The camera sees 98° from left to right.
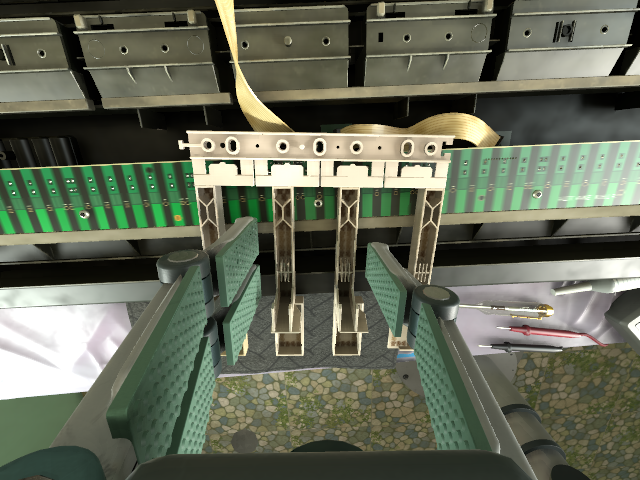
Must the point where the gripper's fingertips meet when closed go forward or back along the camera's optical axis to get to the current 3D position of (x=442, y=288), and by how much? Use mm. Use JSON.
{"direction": "back", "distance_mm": 45}

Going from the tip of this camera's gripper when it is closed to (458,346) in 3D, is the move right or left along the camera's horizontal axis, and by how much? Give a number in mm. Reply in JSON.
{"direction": "right", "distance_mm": 55}

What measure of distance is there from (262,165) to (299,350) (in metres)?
0.152

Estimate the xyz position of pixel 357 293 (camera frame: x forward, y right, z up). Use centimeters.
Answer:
(27.1, 3.7, -5.2)

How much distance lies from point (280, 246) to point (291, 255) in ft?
0.035

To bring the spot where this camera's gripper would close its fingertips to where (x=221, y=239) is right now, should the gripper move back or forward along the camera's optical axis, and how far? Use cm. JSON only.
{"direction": "back", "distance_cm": 3.4}

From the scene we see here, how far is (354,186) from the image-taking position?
7.19 inches

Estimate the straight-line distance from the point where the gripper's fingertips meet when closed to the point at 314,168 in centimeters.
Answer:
6.7

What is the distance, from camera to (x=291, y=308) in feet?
0.605

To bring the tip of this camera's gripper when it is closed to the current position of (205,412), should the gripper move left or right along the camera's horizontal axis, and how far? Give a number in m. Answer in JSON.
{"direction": "left", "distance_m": 0.040}

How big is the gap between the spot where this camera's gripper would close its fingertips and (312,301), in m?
0.106

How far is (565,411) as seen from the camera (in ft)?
4.479

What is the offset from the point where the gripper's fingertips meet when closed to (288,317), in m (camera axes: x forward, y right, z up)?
(0.024, -0.018, -0.035)

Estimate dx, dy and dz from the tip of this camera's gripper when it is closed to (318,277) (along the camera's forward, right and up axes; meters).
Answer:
(0.051, 0.003, -0.010)

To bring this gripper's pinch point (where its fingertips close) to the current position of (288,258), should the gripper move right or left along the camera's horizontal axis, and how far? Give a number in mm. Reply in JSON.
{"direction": "left", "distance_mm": 20}

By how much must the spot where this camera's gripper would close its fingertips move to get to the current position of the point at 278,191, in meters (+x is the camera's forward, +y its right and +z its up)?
(0.019, -0.025, 0.055)

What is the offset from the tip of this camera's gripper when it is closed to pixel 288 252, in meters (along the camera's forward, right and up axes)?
(0.034, -0.020, 0.011)

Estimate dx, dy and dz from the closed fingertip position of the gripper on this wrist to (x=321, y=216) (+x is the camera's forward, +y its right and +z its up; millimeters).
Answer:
(28, 5, 38)

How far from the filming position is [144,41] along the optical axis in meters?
0.156
